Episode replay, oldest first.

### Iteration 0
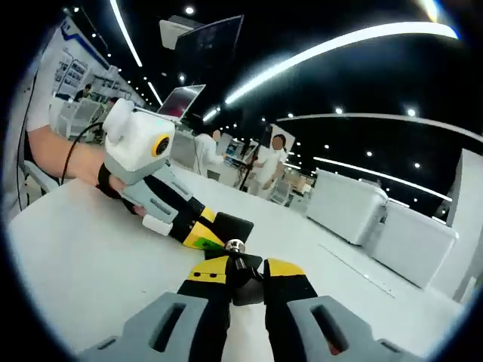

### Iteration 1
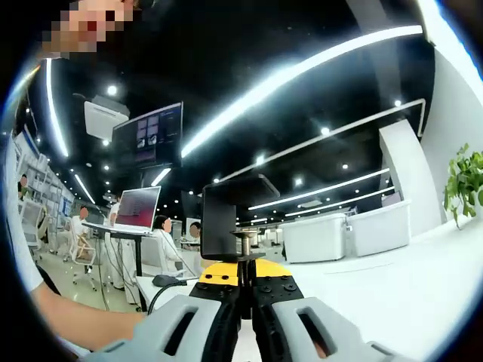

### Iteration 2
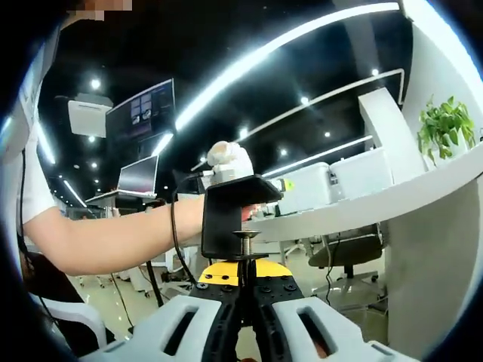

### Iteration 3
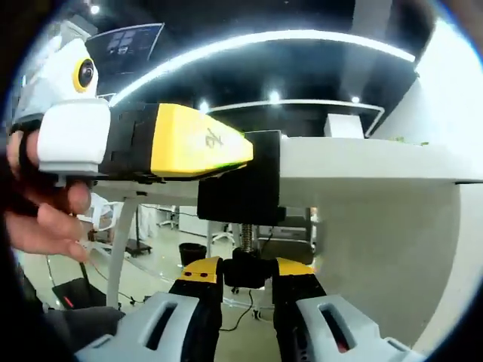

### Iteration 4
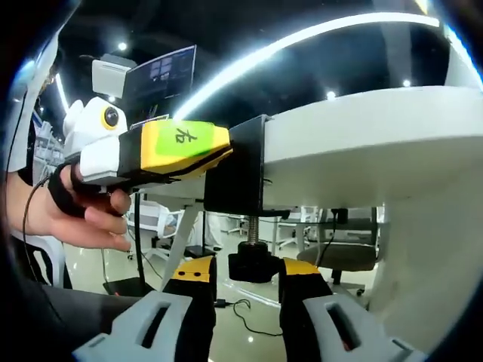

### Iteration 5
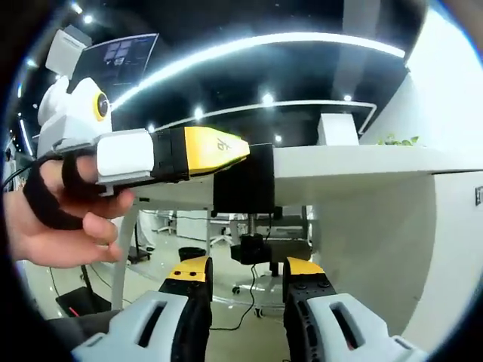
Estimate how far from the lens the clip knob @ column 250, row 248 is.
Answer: It's about 0.13 m away.
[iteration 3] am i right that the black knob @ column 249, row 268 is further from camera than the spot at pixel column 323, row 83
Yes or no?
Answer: no
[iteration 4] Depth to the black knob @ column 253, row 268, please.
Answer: Its depth is about 0.09 m.
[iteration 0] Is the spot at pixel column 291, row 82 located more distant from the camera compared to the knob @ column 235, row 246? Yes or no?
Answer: yes
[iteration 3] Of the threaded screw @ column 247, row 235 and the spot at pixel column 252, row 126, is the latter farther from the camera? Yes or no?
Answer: yes
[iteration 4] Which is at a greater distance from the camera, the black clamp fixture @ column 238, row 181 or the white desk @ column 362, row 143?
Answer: The black clamp fixture is further away.
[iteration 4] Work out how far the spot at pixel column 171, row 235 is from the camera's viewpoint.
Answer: Somewhere near 1.31 m.
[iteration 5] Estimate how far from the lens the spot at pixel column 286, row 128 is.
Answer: Roughly 3.94 m from the viewpoint.
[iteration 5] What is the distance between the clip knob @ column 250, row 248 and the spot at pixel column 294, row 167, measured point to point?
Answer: About 0.08 m apart.
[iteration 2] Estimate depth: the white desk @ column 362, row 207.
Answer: Maybe 0.10 m.
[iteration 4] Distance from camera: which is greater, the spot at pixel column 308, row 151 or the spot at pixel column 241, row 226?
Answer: Looks like the spot at pixel column 241, row 226.
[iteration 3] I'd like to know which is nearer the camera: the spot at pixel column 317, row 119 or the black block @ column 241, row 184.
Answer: It's the black block @ column 241, row 184.
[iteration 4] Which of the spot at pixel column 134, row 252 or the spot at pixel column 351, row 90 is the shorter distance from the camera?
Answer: Should be the spot at pixel column 134, row 252.
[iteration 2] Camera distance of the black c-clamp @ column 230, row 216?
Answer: Roughly 0.13 m from the viewpoint.
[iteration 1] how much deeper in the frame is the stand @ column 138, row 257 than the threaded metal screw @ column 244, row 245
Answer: It's 0.56 m farther away.
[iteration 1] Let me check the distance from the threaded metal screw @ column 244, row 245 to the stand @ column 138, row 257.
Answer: My estimate is 0.92 m.
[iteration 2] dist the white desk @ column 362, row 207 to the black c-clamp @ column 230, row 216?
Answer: Somewhere around 0.11 m.
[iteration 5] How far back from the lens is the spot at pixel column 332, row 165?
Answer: Somewhere near 0.11 m.
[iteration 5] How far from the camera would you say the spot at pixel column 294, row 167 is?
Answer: 0.12 m or so.
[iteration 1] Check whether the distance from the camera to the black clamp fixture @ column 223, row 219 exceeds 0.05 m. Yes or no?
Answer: yes
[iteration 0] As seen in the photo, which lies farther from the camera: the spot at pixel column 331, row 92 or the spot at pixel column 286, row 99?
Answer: Looks like the spot at pixel column 286, row 99.
